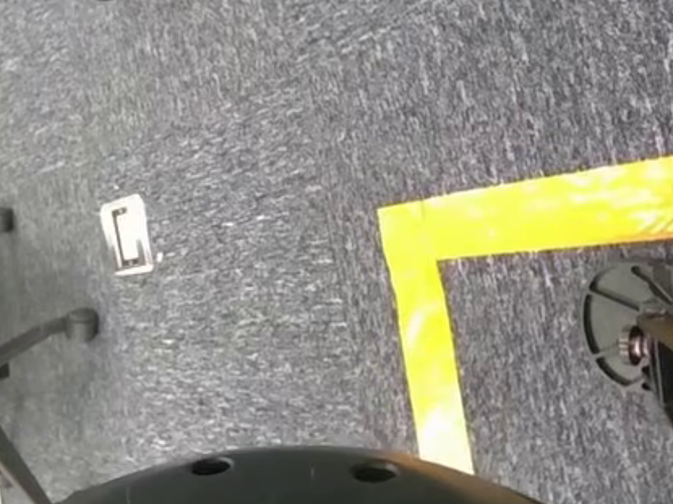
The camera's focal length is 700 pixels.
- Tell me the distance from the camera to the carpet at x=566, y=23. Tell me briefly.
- 56.4 cm from the camera.
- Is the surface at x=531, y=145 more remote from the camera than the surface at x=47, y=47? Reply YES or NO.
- NO
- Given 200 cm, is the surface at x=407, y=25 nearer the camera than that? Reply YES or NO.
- YES
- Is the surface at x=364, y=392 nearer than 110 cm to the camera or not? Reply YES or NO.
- YES
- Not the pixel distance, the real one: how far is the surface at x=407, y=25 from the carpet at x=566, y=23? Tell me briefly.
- Roughly 13.9 cm.
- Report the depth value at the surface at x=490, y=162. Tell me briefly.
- 62.0 cm from the camera.
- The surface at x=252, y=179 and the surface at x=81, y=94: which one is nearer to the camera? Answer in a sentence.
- The nearer one is the surface at x=252, y=179.
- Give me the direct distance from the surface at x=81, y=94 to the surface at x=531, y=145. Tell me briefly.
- Straight line: 69.8 cm.
